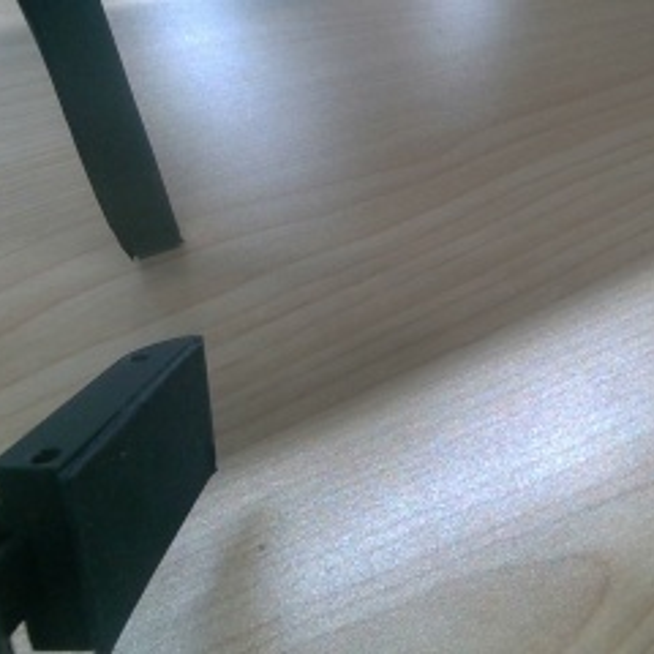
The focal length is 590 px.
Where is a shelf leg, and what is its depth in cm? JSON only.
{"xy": [107, 129], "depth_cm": 12.5}
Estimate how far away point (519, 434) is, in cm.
12.9
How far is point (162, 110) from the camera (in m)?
0.20
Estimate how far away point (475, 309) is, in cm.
15.1
